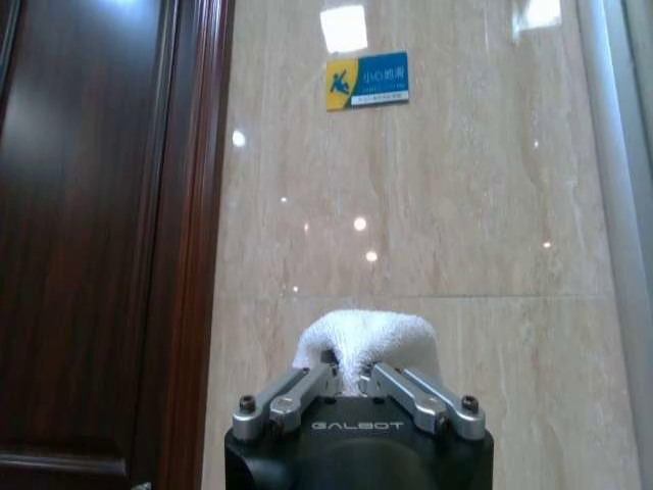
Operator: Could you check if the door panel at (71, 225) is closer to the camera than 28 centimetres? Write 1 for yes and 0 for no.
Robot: 0
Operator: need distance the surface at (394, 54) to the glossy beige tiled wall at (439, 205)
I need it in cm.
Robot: 18.2 centimetres
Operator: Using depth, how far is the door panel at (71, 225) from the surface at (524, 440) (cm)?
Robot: 80.1 centimetres
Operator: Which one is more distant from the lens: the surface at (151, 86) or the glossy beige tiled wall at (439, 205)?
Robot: the surface at (151, 86)
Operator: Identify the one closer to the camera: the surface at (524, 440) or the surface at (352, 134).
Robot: the surface at (524, 440)
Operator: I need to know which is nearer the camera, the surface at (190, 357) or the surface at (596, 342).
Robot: the surface at (596, 342)
